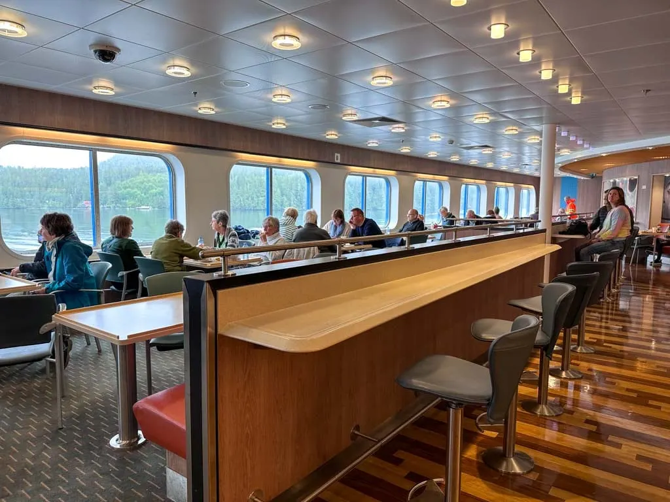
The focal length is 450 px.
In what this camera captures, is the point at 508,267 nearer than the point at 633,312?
Yes

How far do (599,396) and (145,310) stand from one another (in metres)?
3.40

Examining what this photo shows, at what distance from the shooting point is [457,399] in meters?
1.91

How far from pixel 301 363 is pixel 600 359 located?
11.6ft

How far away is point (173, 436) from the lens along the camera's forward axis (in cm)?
200

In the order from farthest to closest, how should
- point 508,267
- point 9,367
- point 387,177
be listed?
point 387,177, point 9,367, point 508,267

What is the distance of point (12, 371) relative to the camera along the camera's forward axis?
4.08 metres

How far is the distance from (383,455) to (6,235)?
5.65 m

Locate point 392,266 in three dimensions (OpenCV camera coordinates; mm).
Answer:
(349, 93, 2736)

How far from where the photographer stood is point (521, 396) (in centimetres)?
355

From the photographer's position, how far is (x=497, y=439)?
9.53 ft

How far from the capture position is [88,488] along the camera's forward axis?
236 centimetres

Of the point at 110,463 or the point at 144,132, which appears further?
the point at 144,132

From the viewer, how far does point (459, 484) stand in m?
2.05

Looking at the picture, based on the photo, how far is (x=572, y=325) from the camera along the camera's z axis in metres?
3.33

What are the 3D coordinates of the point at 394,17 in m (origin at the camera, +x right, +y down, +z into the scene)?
(0.44, -1.73, 3.36)

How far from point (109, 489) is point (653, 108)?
306 inches

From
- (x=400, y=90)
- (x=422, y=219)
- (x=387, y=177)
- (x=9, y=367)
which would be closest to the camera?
(x=9, y=367)

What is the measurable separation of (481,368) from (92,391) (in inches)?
119

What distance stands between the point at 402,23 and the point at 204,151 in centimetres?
496

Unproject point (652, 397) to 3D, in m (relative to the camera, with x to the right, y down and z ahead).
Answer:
(2.48, 1.14, 3.54)

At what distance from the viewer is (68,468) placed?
2549 mm

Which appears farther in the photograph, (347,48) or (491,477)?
(347,48)
